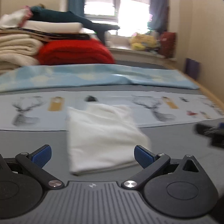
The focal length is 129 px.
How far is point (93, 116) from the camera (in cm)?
43.9
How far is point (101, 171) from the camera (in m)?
0.318
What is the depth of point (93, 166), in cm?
31.3
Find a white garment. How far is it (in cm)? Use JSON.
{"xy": [102, 136], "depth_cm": 36.8}
